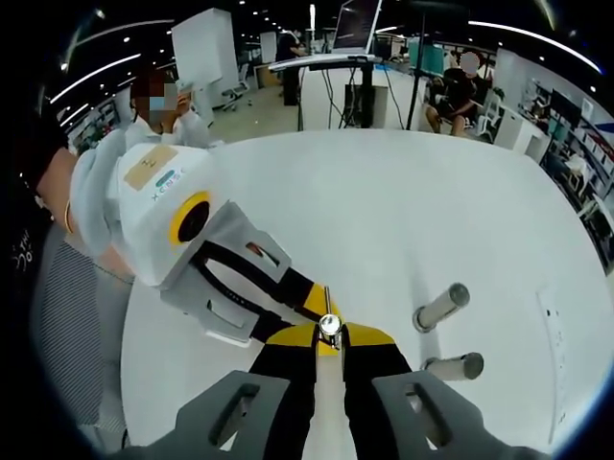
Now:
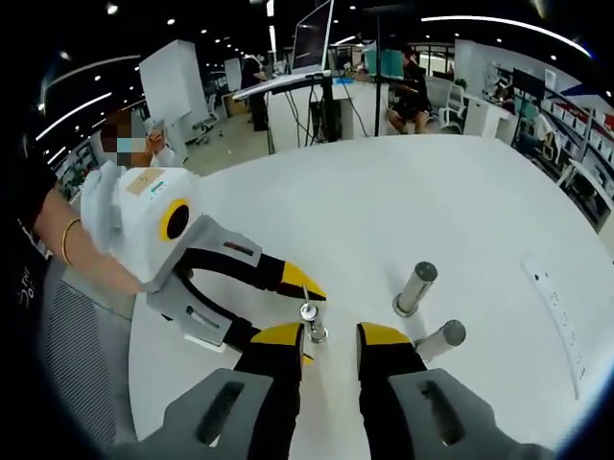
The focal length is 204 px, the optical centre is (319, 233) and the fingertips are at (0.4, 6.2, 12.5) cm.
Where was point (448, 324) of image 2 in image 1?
[469, 355]
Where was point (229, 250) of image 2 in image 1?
[252, 255]
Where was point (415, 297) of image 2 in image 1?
[439, 316]
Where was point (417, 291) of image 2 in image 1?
[444, 312]
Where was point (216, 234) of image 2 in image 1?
[240, 229]
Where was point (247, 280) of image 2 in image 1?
[271, 293]
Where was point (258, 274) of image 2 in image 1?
[280, 288]
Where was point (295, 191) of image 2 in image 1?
[324, 175]
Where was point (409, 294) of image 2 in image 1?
[433, 311]
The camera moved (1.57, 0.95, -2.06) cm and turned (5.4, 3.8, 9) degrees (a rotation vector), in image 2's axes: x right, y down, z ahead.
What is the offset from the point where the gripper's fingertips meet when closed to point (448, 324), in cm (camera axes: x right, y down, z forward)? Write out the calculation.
Match in image 1: (469, 355)
Lens distortion: too large to triangulate
Estimated depth ≈ 10.5 cm
Right of the camera ≈ 8.5 cm
Down from the camera ≈ 6.0 cm
From the fingertips = (right, down, depth) − fingertips = (8.5, 6.0, 10.5) − (0.4, 6.2, 12.5) = (8.1, -0.2, -2.0) cm
Between the fingers? no
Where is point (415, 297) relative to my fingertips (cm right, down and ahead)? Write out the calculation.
Match in image 1: (439, 316)
Lens distortion: too large to triangulate
Estimated depth ≈ 15.2 cm
Right of the camera ≈ 8.1 cm
Down from the camera ≈ 5.4 cm
From the fingertips = (right, down, depth) − fingertips = (8.1, 5.4, 15.2) − (0.4, 6.2, 12.5) = (7.7, -0.8, 2.7) cm
Between the fingers? no
